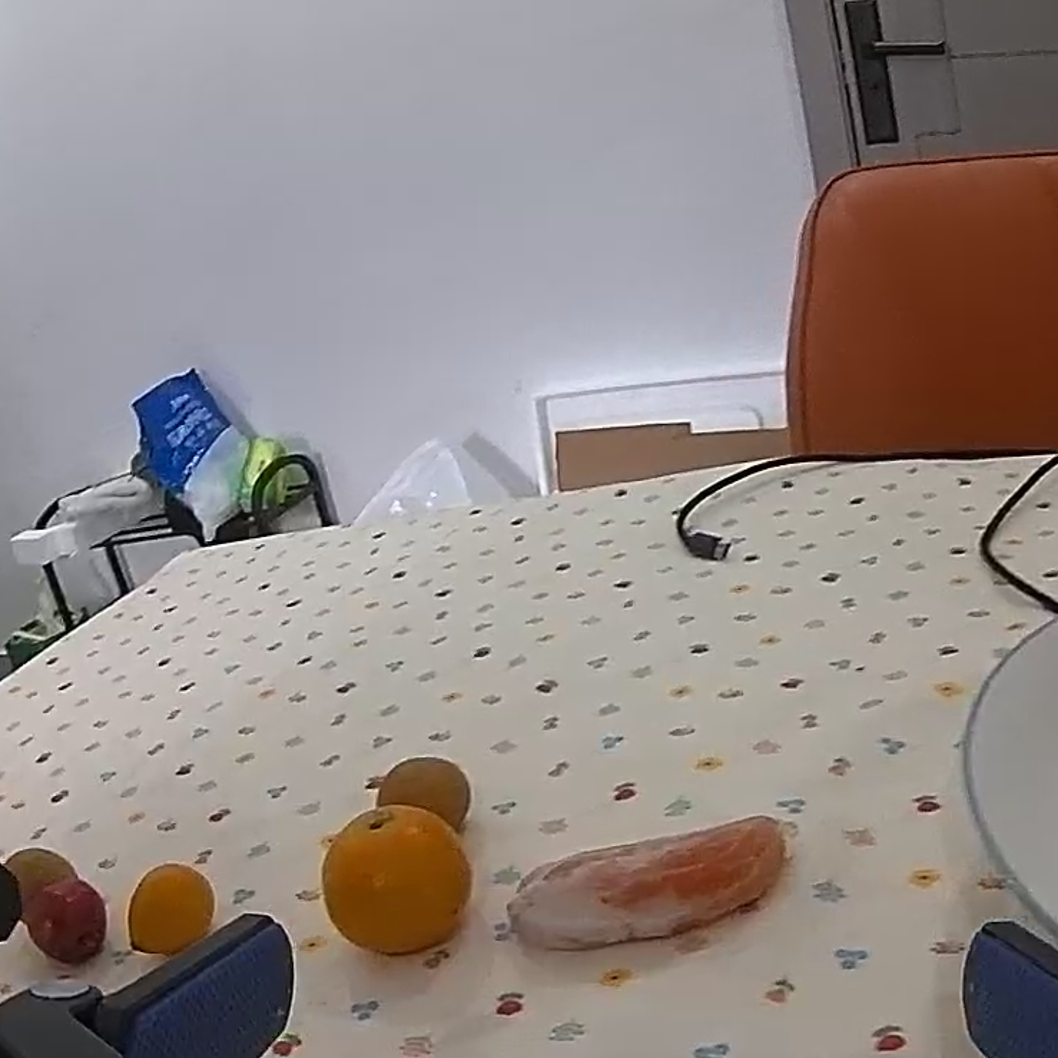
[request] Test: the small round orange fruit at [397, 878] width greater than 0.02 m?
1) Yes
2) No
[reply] 1
